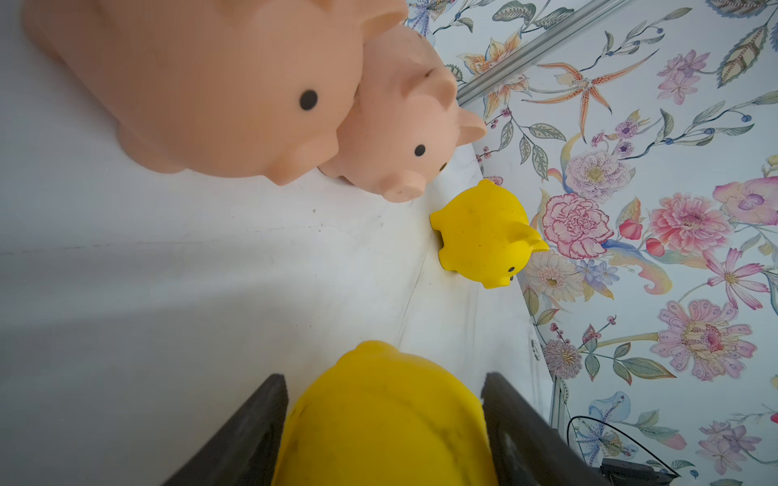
[request] Left/right offset of the yellow piggy bank at (482, 223) with respect to the end effector? (in millimeters)
[reply] right 105 millimeters
[request] How far off is the pink piggy bank at (225, 83) from whoever took this picture? (in millimeters)
[reply] around 78 millimeters
[request] how much further forward from the jaw tips to the yellow piggy bank at (482, 223)
(in millimeters)
[reply] around 208 millimeters
[request] how far up or down should you move the gripper, in its own frame, to line up on the pink piggy bank at (225, 83)? (in millimeters)
[reply] up 90 millimeters
[request] The pink piggy bank at (225, 83) — left of the gripper or not?
[reply] yes
